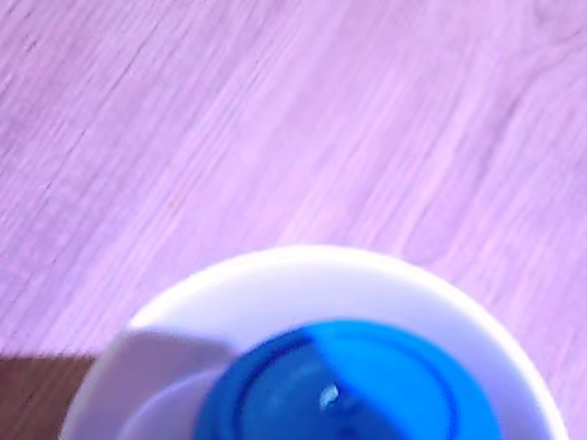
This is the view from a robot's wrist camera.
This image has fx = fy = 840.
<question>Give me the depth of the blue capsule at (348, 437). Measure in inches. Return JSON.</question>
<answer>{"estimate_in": 3.3}</answer>
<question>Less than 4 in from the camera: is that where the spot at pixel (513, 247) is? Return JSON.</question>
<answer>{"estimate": false}</answer>
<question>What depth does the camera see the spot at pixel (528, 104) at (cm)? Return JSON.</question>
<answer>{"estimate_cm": 26.1}</answer>
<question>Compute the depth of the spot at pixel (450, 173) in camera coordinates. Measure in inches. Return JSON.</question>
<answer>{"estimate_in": 9.8}</answer>
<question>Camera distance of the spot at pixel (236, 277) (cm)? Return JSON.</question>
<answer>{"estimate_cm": 14.5}</answer>
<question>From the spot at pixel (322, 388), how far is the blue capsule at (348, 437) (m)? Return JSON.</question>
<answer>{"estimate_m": 0.006}</answer>
